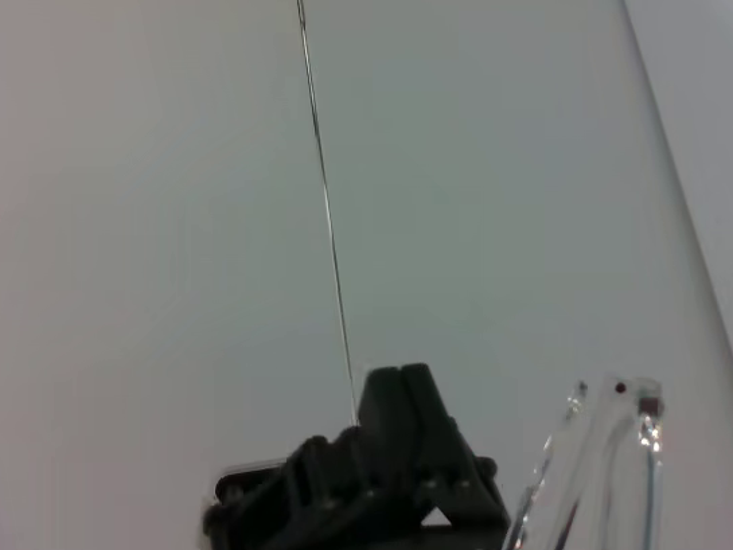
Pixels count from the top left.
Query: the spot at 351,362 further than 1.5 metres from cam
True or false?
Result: false
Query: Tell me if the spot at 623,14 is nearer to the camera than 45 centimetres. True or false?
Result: false
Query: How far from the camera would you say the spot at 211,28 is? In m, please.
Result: about 0.799 metres
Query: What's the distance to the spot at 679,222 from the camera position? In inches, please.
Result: about 31.3 inches
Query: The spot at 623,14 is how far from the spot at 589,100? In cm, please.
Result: about 11.2 centimetres
